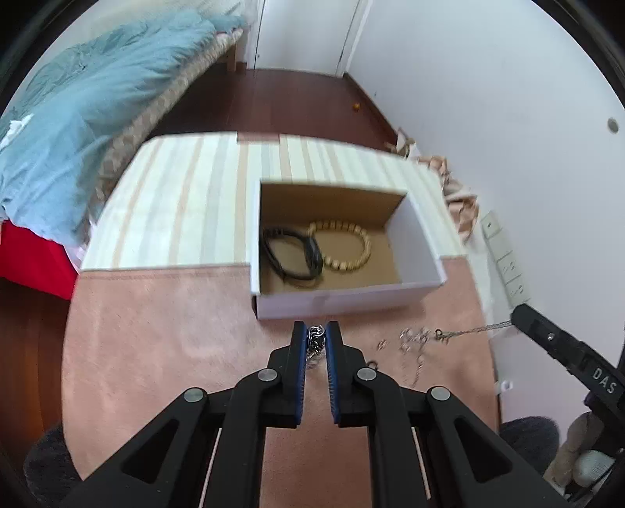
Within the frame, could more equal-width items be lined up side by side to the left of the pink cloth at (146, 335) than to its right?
no
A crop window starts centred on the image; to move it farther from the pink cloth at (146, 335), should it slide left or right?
right
